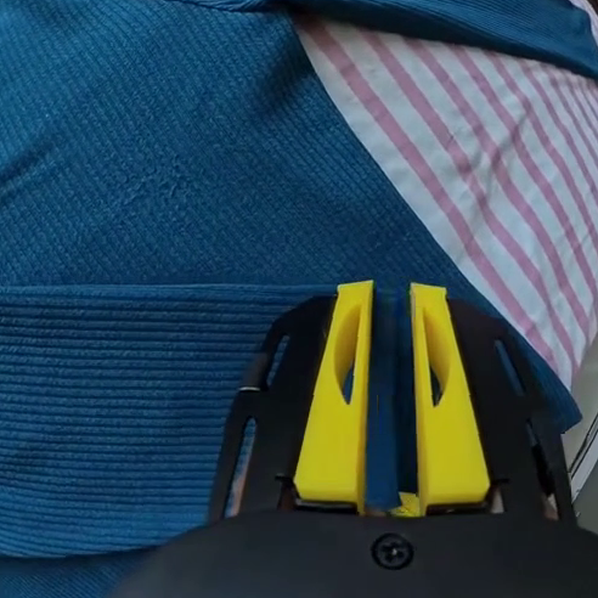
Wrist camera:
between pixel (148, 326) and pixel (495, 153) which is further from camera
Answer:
Pixel (495, 153).
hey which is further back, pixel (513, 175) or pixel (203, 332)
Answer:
Pixel (513, 175).
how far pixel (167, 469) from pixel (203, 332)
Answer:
10.7 cm.
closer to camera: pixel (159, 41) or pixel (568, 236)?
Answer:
Pixel (159, 41).
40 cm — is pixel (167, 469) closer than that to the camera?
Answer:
Yes.
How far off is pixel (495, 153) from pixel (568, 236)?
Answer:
15.0 cm.
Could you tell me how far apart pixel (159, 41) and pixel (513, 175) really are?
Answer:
36.7 cm.
